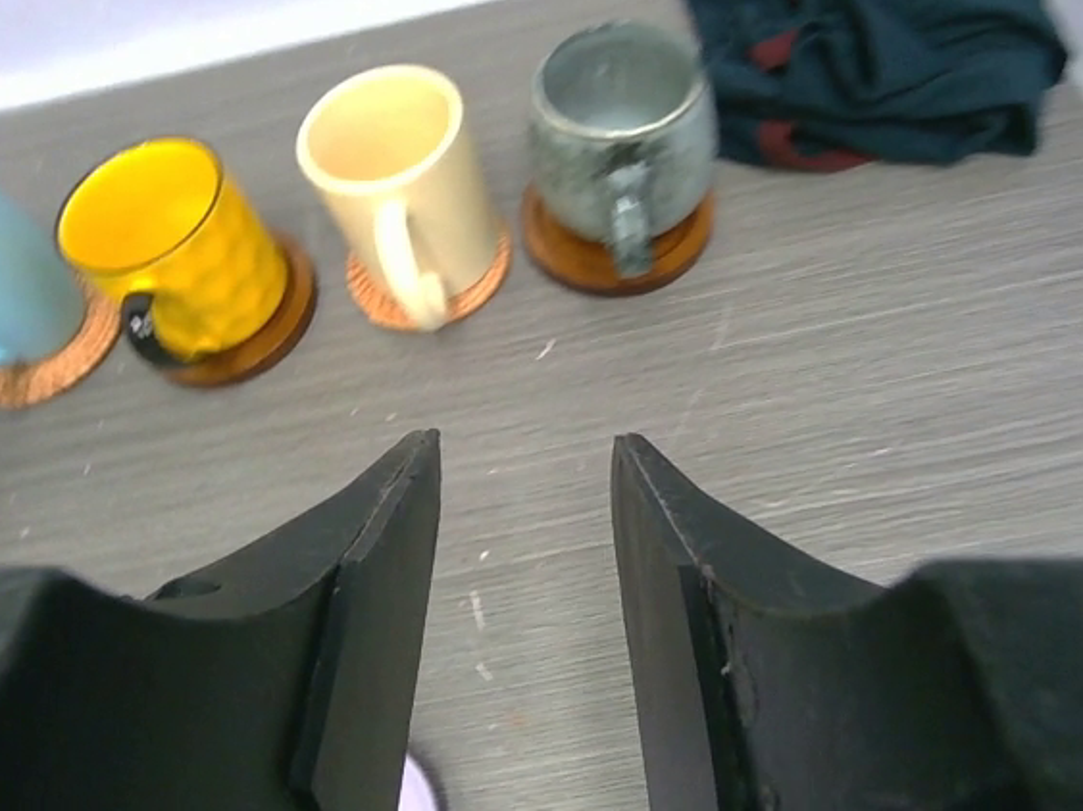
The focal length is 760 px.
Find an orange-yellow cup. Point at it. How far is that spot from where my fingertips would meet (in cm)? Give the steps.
Where the fingertips would meet: pixel (522, 449), depth ≈ 14.9 cm
Orange-yellow cup: pixel (162, 229), depth ≈ 42.0 cm
Forward = object depth - fingertip depth = 42.0 - 14.9 = 27.1 cm
Right of the fingertips ≈ -20.5 cm
Down from the fingertips ≈ -9.0 cm
Total distance = √(forward² + right² + down²) = √(27.1² + (-20.5)² + (-9.0)²) = 35.2 cm
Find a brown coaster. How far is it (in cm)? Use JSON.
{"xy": [572, 262], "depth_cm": 41.2}
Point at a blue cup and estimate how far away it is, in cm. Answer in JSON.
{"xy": [8, 300], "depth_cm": 39.7}
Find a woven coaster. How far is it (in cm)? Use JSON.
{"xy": [16, 387], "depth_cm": 43.9}
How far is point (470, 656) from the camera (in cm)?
33.0
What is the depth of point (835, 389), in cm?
36.4
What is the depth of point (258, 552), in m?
0.088
